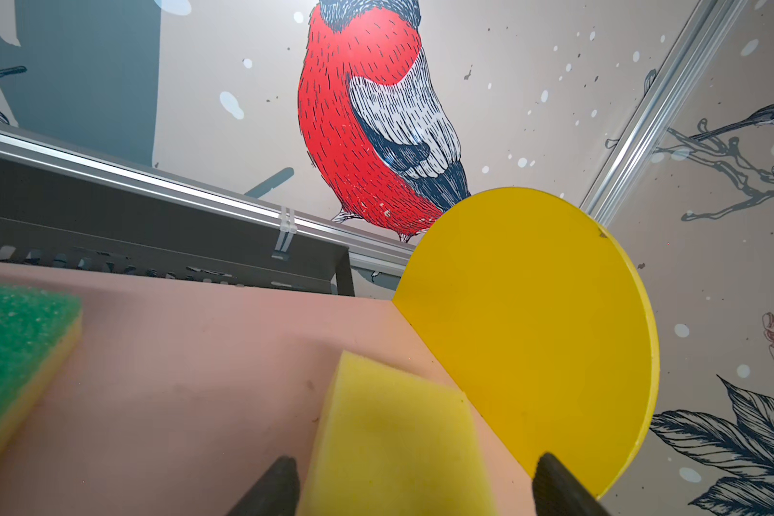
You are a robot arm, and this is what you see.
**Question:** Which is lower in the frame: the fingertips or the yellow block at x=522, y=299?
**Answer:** the fingertips

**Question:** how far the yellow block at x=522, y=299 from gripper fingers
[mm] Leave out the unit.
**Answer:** 137

